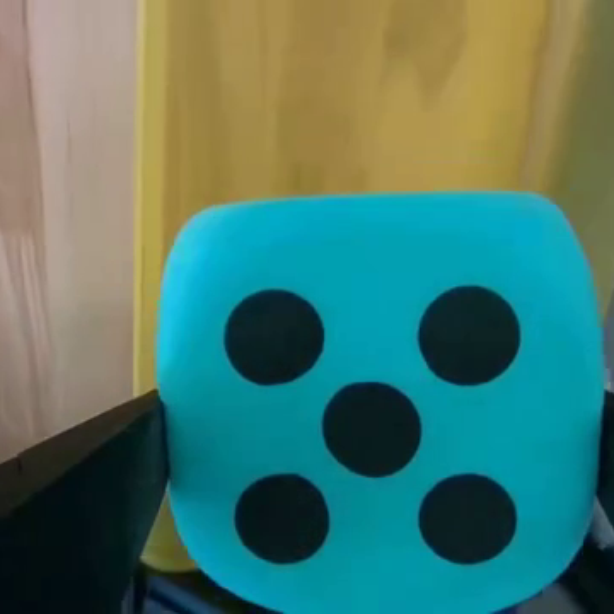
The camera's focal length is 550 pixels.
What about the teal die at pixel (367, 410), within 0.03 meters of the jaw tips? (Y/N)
Y
